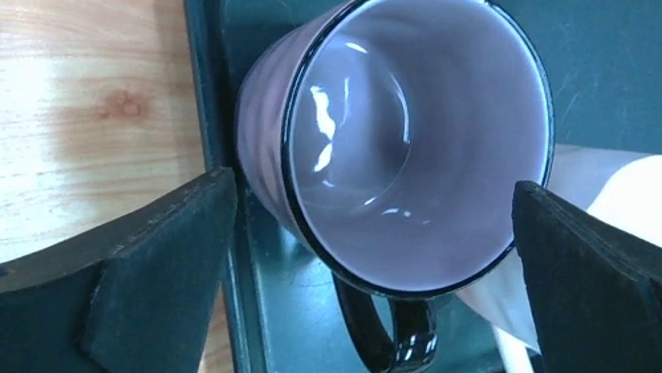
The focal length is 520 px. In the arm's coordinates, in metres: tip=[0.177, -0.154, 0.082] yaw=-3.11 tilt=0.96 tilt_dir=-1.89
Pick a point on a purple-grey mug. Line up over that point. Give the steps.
Purple-grey mug: at (394, 118)
Spot straight below the gripper: (299, 169)
Error right in the picture ~ 0.042 m
Error up in the picture ~ 0.022 m
Picture right, in the arm's axes = (cos(yaw), sin(yaw)) = (cos(-3.11), sin(-3.11)) = (-1.000, -0.032)
Picture up, in the arm's axes = (-sin(yaw), cos(yaw)) = (0.032, -1.000)
Move = error right * picture right + error up * picture up = 0.042 * (-1.000, -0.032) + 0.022 * (0.032, -1.000) = (-0.041, -0.023) m
Goal = tip + move = (0.177, -0.154) + (-0.041, -0.023) = (0.136, -0.177) m
Length of the move = sqrt((-0.041)**2 + (-0.023)**2) = 0.047 m
Lined up already (within 0.02 m)? 0.047 >= 0.02, so no
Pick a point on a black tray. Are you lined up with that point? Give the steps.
Black tray: at (641, 12)
Spot straight below the gripper: (299, 169)
Error right in the picture ~ 0.206 m
Error up in the picture ~ 0.089 m
Picture right, in the arm's axes = (cos(yaw), sin(yaw)) = (cos(-3.11), sin(-3.11)) = (-1.000, -0.032)
Picture up, in the arm's axes = (-sin(yaw), cos(yaw)) = (0.032, -1.000)
Move = error right * picture right + error up * picture up = 0.206 * (-1.000, -0.032) + 0.089 * (0.032, -1.000) = (-0.203, -0.096) m
Goal = tip + move = (0.177, -0.154) + (-0.203, -0.096) = (-0.026, -0.250) m
Length of the move = sqrt((-0.203)**2 + (-0.096)**2) = 0.225 m
Lined up (within 0.02 m)? 0.225 >= 0.02, so no
